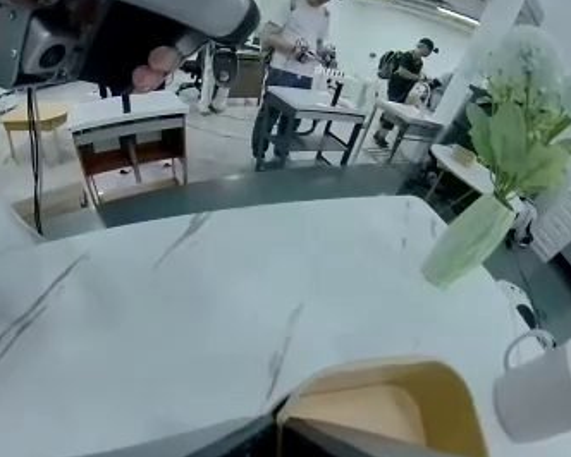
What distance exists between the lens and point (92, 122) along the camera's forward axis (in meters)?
1.11

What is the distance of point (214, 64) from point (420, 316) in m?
3.69

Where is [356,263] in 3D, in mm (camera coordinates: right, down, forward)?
(83, 39, 293)

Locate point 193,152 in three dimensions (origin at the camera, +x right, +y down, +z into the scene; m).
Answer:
(-0.802, -0.698, 2.269)

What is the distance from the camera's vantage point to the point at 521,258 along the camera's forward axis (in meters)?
2.02

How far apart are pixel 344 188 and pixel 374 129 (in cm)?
135.0

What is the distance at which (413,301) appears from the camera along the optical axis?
10.53 inches

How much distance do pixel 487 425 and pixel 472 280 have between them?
0.677 ft

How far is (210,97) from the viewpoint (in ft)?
10.96

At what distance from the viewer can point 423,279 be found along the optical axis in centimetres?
30.0

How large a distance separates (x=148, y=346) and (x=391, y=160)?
117.46 inches

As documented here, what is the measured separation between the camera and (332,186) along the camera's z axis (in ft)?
6.74

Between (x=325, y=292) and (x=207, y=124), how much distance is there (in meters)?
2.97

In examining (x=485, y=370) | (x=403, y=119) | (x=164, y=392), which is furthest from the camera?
(x=403, y=119)

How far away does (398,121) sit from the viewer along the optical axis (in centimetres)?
247.5

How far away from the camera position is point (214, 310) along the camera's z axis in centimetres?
21.0

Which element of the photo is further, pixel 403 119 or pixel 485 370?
pixel 403 119

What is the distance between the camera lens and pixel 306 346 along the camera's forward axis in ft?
0.66

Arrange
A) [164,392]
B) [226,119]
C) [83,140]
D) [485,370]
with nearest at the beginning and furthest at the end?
[164,392] < [485,370] < [83,140] < [226,119]

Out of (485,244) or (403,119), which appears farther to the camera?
(403,119)

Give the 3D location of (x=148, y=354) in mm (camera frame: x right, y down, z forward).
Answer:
(-106, 92, 167)

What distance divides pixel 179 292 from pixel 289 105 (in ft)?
5.79
